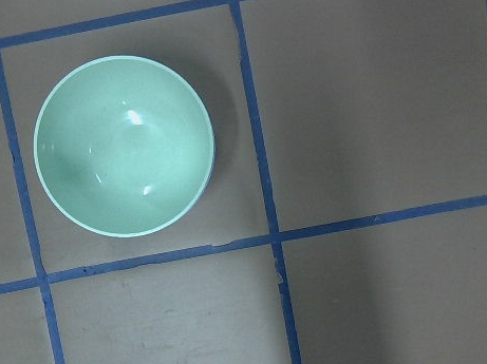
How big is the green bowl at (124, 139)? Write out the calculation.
Real size ≈ 15.2 cm
Edges: (124, 56), (124, 236)
Size in the image = 236 − 56 = 180 px
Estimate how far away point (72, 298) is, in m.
0.501
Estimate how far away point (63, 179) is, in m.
0.438
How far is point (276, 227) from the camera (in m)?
0.489
